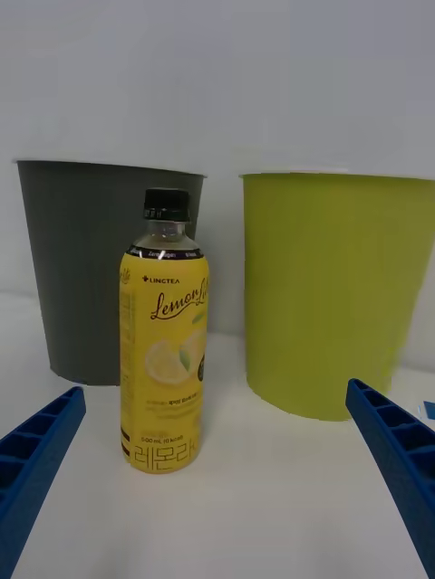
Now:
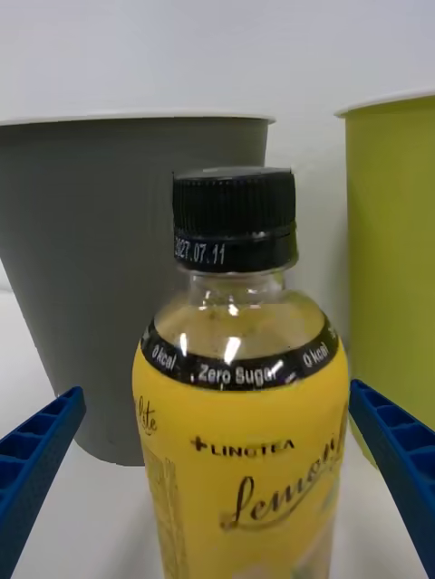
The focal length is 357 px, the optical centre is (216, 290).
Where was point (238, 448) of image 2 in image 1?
[159, 279]
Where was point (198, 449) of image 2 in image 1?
[145, 280]
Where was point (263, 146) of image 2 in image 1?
[198, 189]
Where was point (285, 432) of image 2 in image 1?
[176, 276]
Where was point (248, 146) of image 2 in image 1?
[188, 187]
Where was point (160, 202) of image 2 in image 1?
[136, 210]
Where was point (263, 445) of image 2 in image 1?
[168, 279]
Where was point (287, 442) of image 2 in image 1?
[177, 280]
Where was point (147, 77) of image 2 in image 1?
[132, 139]
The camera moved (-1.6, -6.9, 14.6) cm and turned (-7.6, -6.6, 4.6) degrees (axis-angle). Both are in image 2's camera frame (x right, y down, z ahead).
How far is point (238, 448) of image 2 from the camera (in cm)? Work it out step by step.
Same point in image 1: (159, 279)
Lens distortion: small
Corrected for the turn = (159, 279) rotated by (7.6, 6.6, -4.6) degrees = (198, 235)
Parallax in y = 235 − 448 = -213 px
Pixels from centre = 235 − 290 = -55 px
Depth = (focal length × move down − pixels from centre × move ahead) ÷ parallax = (357 × (-6.9) − (-55) × 14.6) ÷ (-213) = (-2463.3 − (-803)) ÷ (-213) = -1660.3 ÷ (-213) = 7.8 cm
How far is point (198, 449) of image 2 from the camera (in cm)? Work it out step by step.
Same point in image 1: (145, 280)
Lens distortion: small
Corrected for the turn = (145, 280) rotated by (7.6, 6.6, -4.6) degrees = (184, 237)
Parallax in y = 237 − 449 = -212 px
Pixels from centre = 237 − 290 = -53 px
Depth = (focal length × move down − pixels from centre × move ahead) ÷ parallax = (357 × (-6.9) − (-53) × 14.6) ÷ (-212) = (-2463.3 − (-773.8)) ÷ (-212) = -1689.5 ÷ (-212) = 8.0 cm
